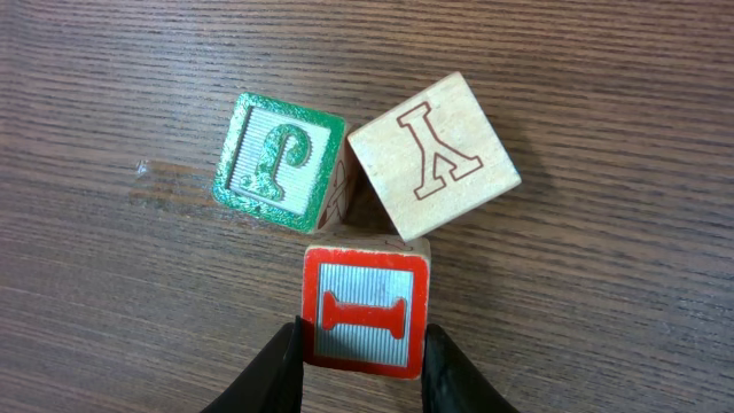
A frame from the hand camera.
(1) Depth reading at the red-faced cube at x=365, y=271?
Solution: about 9.0 cm
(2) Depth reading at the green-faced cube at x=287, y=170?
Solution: about 9.3 cm
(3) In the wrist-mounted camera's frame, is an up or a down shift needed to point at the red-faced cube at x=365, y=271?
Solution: up
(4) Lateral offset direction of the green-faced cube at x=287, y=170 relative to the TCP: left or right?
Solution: left
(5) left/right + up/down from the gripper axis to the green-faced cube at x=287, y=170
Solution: left 1.9 cm, up 4.0 cm
